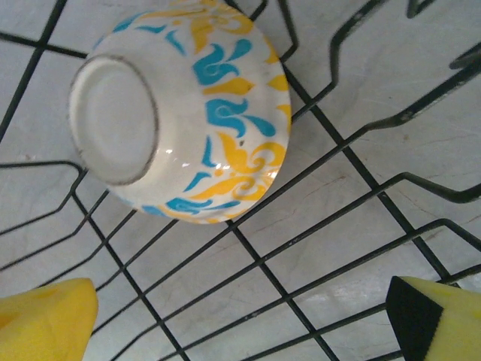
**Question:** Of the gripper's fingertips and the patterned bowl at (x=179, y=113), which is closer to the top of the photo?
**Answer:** The patterned bowl at (x=179, y=113)

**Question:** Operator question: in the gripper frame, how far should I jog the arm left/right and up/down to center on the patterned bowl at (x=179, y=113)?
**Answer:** Left: 23 millimetres, up: 46 millimetres

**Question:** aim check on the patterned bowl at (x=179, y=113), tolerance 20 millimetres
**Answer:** No

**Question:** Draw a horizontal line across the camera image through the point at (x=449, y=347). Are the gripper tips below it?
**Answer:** No

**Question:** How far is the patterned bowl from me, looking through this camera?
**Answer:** 111 millimetres

